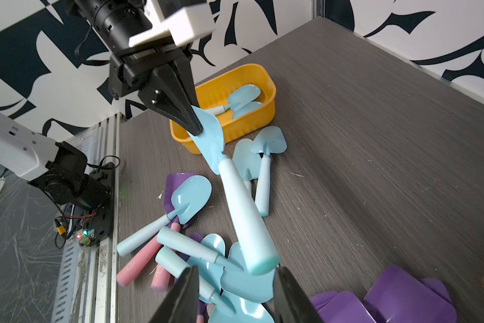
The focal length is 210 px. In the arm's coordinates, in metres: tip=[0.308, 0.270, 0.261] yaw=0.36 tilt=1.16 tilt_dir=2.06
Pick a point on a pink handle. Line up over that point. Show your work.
Pink handle: at (161, 279)
Where the gripper would land: (291, 319)
Gap right in the image ≈ -0.190 m
Gap up in the image ≈ 0.046 m
Image right, in the arm's axes = (cos(yaw), sin(yaw)) = (cos(0.36), sin(0.36)) = (0.936, 0.352)
Image up, in the arm's axes = (-sin(yaw), cos(yaw)) = (-0.352, 0.936)
Move = gap right * image right + gap up * image up = -0.190 * (0.936, 0.352) + 0.046 * (-0.352, 0.936) = (-0.194, -0.024) m
New position = tip + move = (0.308, 0.270) + (-0.194, -0.024) = (0.114, 0.246) m
Length of the move = sqrt((-0.194)^2 + (-0.024)^2) = 0.195 m
Lined up already (within 0.02 m)? 0.195 >= 0.02, so no
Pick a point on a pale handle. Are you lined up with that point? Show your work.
Pale handle: at (260, 252)
Where the gripper would land: (291, 319)
Gap right in the image ≈ 0.002 m
Gap up in the image ≈ 0.020 m
Image right, in the arm's axes = (cos(yaw), sin(yaw)) = (cos(0.36), sin(0.36)) = (0.936, 0.352)
Image up, in the arm's axes = (-sin(yaw), cos(yaw)) = (-0.352, 0.936)
Move = gap right * image right + gap up * image up = 0.002 * (0.936, 0.352) + 0.020 * (-0.352, 0.936) = (-0.005, 0.019) m
New position = tip + move = (0.308, 0.270) + (-0.005, 0.019) = (0.303, 0.289) m
Length of the move = sqrt((-0.005)^2 + 0.019^2) = 0.01965 m
Lined up (within 0.02 m)? 0.01965 < 0.02, so yes
